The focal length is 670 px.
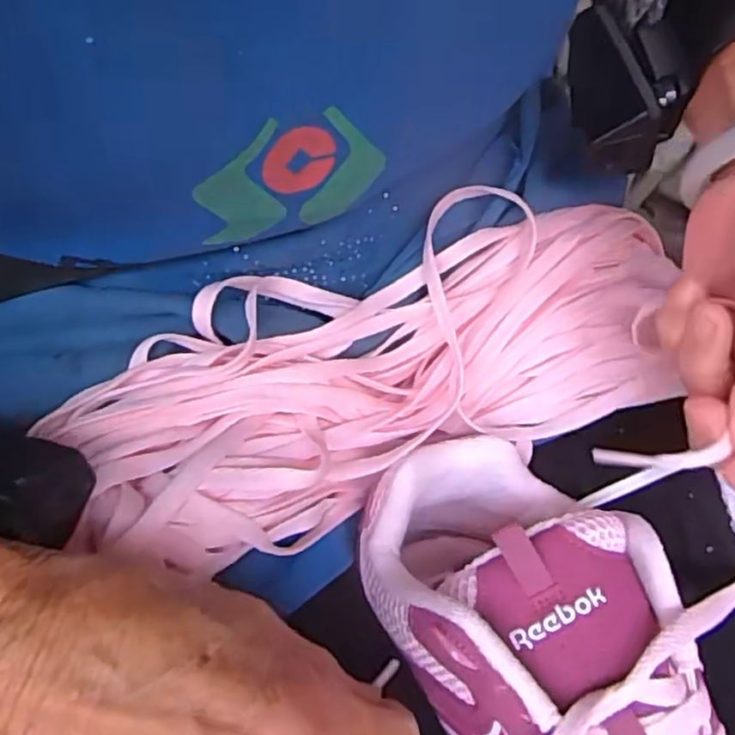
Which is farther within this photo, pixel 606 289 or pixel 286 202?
pixel 606 289

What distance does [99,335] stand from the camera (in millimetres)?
267

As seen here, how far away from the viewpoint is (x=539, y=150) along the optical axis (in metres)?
0.315

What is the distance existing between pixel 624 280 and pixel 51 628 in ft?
0.884

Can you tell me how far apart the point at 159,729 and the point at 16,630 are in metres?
0.040

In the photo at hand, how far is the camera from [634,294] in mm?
311

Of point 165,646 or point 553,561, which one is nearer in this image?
point 165,646

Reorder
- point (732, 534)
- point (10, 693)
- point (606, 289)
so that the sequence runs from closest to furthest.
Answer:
point (10, 693)
point (732, 534)
point (606, 289)

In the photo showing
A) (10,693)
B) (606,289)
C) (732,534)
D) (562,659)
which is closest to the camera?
(10,693)

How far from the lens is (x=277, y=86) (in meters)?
0.188

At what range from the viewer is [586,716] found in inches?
7.79

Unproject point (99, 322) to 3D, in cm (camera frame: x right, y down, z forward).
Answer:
(-10.6, -1.8, 26.7)

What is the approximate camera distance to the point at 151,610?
16.5cm

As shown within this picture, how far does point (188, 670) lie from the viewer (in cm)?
15.7

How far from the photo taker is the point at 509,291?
0.302m

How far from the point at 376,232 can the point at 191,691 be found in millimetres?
193

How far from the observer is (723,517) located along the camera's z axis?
27.4 centimetres

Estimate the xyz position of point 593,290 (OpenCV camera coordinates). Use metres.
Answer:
(0.104, -0.035, 0.310)

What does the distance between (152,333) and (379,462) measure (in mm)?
105

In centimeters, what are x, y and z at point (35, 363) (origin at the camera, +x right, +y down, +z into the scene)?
(-12.9, -0.2, 26.2)

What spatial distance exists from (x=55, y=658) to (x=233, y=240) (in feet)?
0.478

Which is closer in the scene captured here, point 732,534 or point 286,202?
point 286,202

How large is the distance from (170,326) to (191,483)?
72 millimetres
